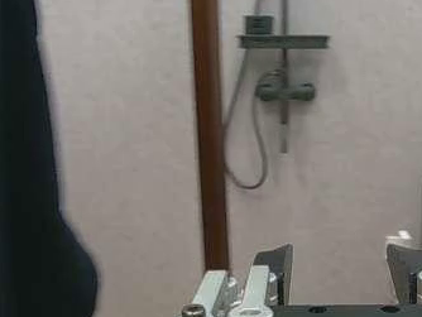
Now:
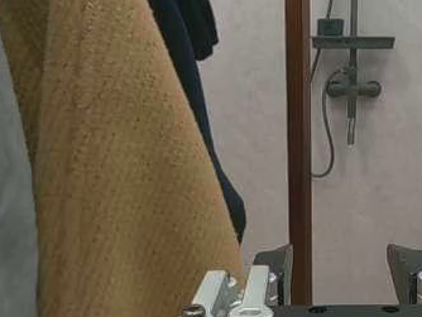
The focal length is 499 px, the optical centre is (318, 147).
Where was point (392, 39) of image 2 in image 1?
[326, 38]
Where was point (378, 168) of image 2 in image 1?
[315, 177]
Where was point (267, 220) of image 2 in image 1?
[195, 237]
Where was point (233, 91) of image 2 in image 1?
[153, 96]
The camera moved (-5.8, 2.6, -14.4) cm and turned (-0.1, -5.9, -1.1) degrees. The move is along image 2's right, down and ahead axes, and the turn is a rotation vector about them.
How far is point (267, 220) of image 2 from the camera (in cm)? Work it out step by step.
Match in image 1: (195, 237)
Lens distortion: small
Corrected for the turn = (195, 237) rotated by (0.1, 5.9, 1.1) degrees = (247, 232)
Parallax in x = 247 − 267 = -20 px
Pixels from centre = 247 − 318 = -71 px
Depth = (focal length × move right − pixels from centre × move ahead) ÷ parallax = (499 × (-5.8) − (-71) × (-14.4)) ÷ (-20) = (-2894.2 − 1022.4) ÷ (-20) = -3916.6 ÷ (-20) = 195.8 cm
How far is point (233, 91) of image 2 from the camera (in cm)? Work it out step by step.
Match in image 1: (153, 96)
Lens distortion: small
Corrected for the turn = (153, 96) rotated by (0.1, 5.9, 1.1) degrees = (209, 94)
Parallax in x = 209 − 233 = -24 px
Pixels from centre = 209 − 318 = -109 px
Depth = (focal length × move right − pixels from centre × move ahead) ÷ parallax = (499 × (-5.8) − (-109) × (-14.4)) ÷ (-24) = (-2894.2 − 1569.6) ÷ (-24) = -4463.8 ÷ (-24) = 186.0 cm
